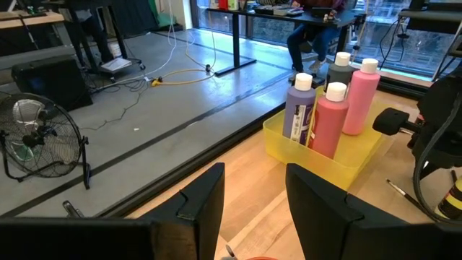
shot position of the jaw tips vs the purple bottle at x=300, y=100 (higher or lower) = lower
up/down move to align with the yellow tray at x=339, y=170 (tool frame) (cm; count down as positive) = 12.5
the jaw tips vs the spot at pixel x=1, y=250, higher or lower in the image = higher
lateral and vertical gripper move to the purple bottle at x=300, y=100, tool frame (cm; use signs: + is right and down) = [10.3, 2.9]
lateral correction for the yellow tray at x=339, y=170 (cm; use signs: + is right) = 15.6
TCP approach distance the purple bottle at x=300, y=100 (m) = 0.293
